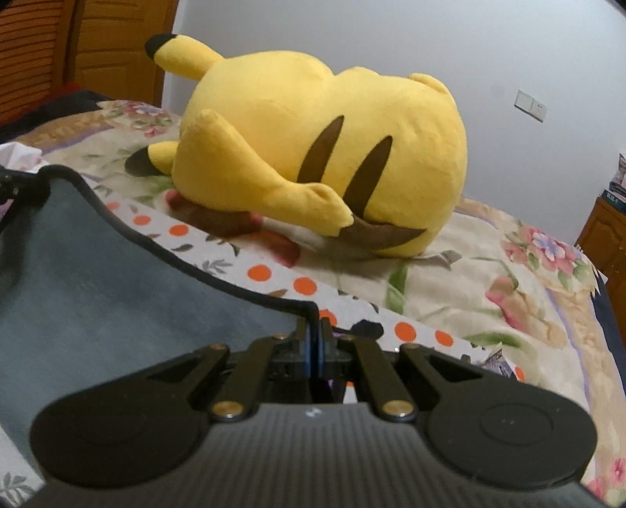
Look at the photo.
Question: Which lies at the greater depth: the point at (144,311) or the point at (157,103)?
a. the point at (157,103)
b. the point at (144,311)
Answer: a.

Question: Is the point at (78,363) nearer to the point the photo was taken from than the point at (273,280)?
a. No
b. Yes
Answer: b.

Question: what depth is the point at (178,403) at
a. 5.4cm
b. 2.3cm
c. 8.3cm
d. 3.5cm
Answer: a.

Question: How far from the camera would you say the point at (333,104) is?
a. 16.7cm
b. 29.3cm
Answer: b.

Question: What's the camera's distance to the point at (370,120)?
a. 6.1cm
b. 13.0cm
c. 2.9cm
d. 27.5cm
Answer: d.

